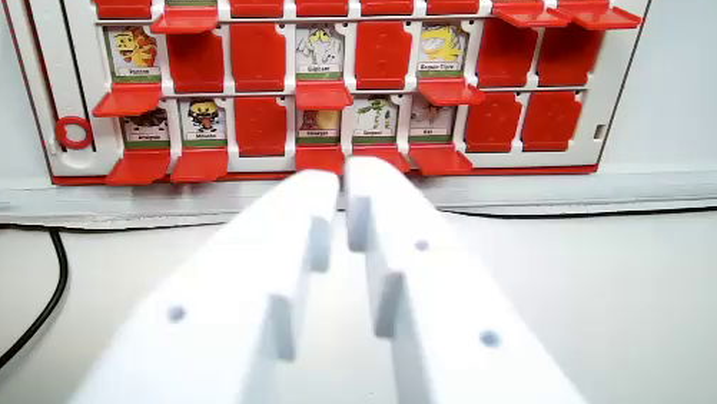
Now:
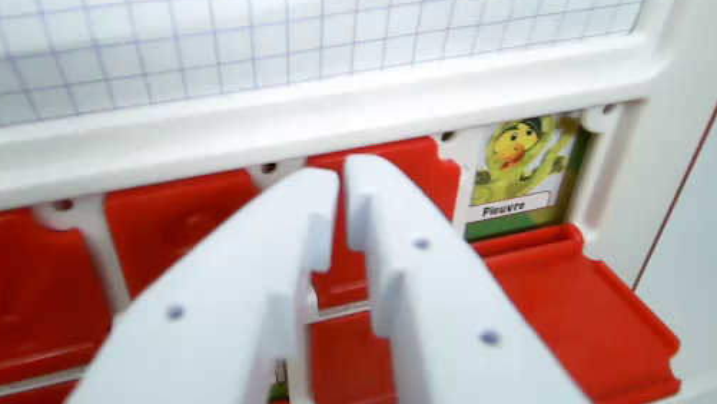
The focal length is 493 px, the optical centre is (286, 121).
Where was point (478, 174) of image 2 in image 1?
out of view
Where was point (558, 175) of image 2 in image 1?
out of view
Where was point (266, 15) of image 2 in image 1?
out of view
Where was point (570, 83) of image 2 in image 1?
out of view
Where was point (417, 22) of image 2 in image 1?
out of view
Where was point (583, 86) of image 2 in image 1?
out of view
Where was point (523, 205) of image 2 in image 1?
out of view
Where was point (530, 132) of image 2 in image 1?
out of view
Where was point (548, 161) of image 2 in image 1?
out of view
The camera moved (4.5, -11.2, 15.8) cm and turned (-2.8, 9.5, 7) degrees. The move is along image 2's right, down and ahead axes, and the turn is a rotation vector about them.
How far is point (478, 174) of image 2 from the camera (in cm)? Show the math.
Same point in image 1: out of view, so can't triangulate
Depth by eye ≈ 9.8 cm
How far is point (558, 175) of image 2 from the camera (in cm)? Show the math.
Same point in image 1: out of view, so can't triangulate
Depth by eye ≈ 10.4 cm
